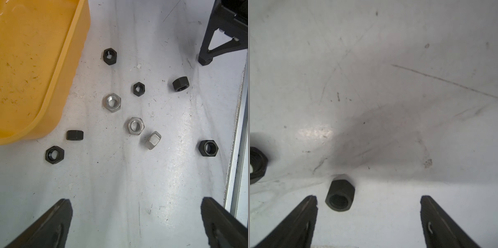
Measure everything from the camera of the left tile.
need to line the fingers up with the on-edge black nut at (180, 84), which way, left or right? right
Where is the on-edge black nut at (180, 84) vertically relative to where my hand is pointing, in the wrist camera image? Round it. Say it as you would aloud. up: four centimetres
Could you tell me the side and height adjustment to line the gripper up with the yellow-orange box at (2, 64)? Round it. Say it as you would aloud. left: nineteen centimetres, then up: seven centimetres
Given the gripper's current pointing direction, how far ahead of the fingertips is the yellow-orange box at (2, 64)? Round it. Say it as you would aloud. sixteen centimetres
How far must I push the gripper forward so the fingertips line up with the on-edge black nut at (180, 84)? Round it. Say it as you would aloud. fifteen centimetres
